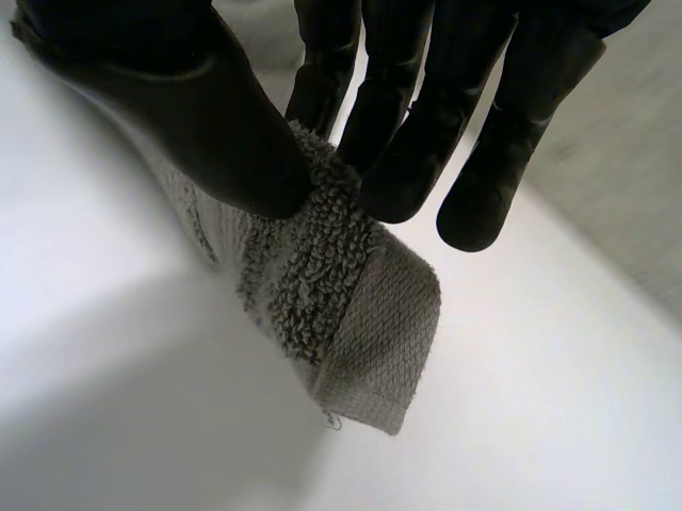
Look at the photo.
Q: The spot at (x=651, y=253) or the spot at (x=614, y=368): which one is farther away from the camera?
a) the spot at (x=651, y=253)
b) the spot at (x=614, y=368)
A: a)
Q: Depth to the spot at (x=611, y=270), please.
a) 48.0 inches
b) 19.8 inches
c) 30.8 inches
d) 74.8 inches
A: b)
Q: I need to know which is nearer the camera, the spot at (x=577, y=294) or the spot at (x=622, y=447).
a) the spot at (x=622, y=447)
b) the spot at (x=577, y=294)
A: a)
Q: Compute the norm of the vector from the spot at (x=611, y=270) to the spot at (x=651, y=253).
a) 8.1 inches
b) 3.7 inches
A: b)
Q: Estimate how far from the lens the spot at (x=635, y=409) is.
a) 6.7 inches
b) 11.5 inches
A: b)
Q: So how far away from us is the spot at (x=679, y=253) in this picture?
a) 79.8 inches
b) 20.8 inches
c) 40.7 inches
d) 10.6 inches
A: b)
